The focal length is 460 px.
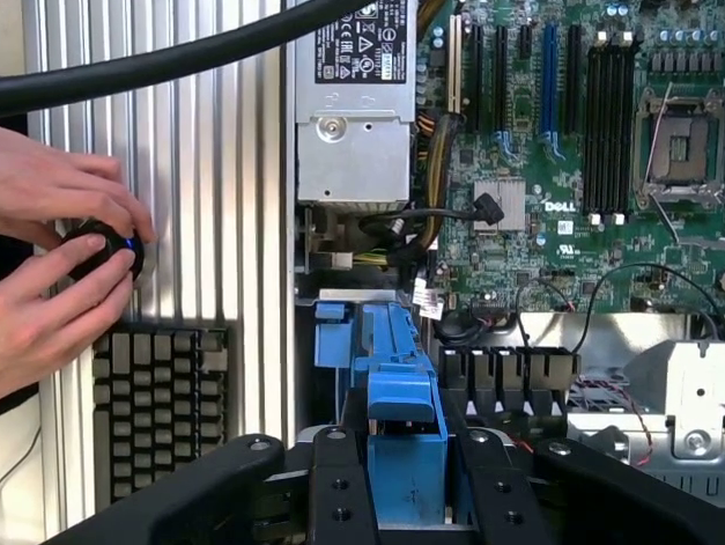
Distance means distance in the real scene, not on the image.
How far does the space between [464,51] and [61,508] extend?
0.58 meters

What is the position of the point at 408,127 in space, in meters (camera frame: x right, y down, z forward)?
(0.026, -0.080, 0.252)

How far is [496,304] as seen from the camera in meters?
0.41

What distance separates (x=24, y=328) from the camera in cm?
31.3

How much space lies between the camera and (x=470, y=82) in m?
0.39

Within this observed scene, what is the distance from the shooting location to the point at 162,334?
40.4cm

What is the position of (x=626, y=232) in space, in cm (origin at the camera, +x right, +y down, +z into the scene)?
(23.3, -3.6, 39.9)

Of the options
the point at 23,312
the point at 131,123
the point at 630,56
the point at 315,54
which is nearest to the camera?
the point at 315,54

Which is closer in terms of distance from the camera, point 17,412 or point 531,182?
point 531,182

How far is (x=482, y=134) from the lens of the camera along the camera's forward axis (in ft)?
1.30

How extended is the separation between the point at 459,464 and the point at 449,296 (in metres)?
0.31

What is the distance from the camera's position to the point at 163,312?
1.436ft

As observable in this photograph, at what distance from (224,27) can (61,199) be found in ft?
0.70

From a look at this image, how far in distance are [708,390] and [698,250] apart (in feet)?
0.45

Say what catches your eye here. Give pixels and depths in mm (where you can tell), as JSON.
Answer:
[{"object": "black knob", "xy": [110, 247], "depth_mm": 382}, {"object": "black cable", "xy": [167, 65]}, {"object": "keyboard", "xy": [157, 404], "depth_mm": 408}]

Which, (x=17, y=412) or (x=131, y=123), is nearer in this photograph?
(x=131, y=123)

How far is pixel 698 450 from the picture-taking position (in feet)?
1.07

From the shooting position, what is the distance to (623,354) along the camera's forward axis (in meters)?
0.42
